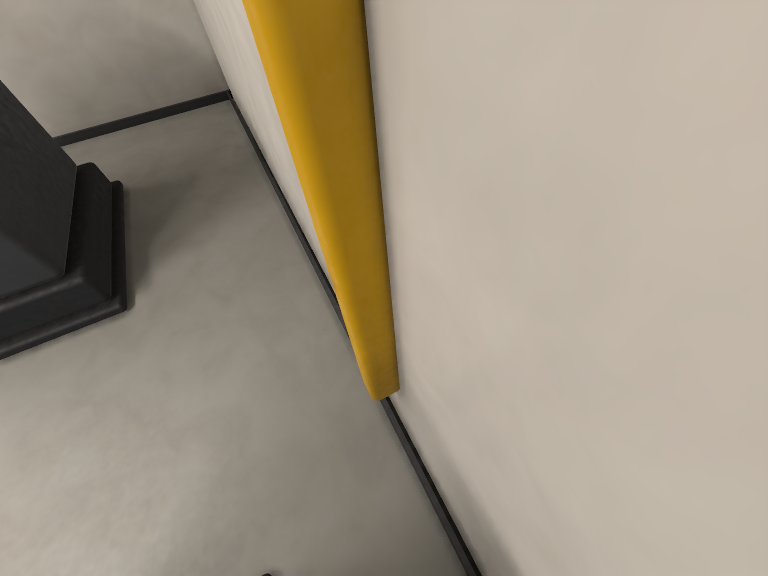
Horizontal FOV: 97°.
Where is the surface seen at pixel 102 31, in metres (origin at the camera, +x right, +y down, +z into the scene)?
(-2.897, -2.640, 3.479)

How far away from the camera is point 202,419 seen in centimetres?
190.6

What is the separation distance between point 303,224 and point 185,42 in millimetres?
3179

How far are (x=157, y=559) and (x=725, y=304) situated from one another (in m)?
2.197

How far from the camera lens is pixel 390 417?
174.3 cm

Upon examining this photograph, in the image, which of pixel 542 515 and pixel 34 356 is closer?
pixel 542 515

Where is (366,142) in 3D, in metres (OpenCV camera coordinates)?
(-0.027, -0.222, 0.515)

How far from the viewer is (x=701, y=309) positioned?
19.0cm

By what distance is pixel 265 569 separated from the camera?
1.490 meters

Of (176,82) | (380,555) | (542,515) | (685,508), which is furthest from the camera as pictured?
(176,82)

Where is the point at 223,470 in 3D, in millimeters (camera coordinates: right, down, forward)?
(-827, 940, 1741)

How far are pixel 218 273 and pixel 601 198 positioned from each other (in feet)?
8.937

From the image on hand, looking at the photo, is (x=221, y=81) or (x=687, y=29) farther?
(x=221, y=81)

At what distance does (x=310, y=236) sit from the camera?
2312 millimetres

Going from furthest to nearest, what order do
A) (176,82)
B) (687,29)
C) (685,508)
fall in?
(176,82) > (685,508) > (687,29)

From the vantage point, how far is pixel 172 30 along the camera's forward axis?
3.710m

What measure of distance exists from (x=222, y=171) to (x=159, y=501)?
9.310 ft

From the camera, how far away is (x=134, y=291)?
251.0 centimetres

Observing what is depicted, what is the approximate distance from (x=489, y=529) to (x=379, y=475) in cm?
85.7

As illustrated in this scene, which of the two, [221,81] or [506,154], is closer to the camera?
[506,154]

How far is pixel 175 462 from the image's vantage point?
1.780m

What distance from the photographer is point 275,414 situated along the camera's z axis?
189.4 cm

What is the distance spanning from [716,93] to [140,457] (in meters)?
2.415
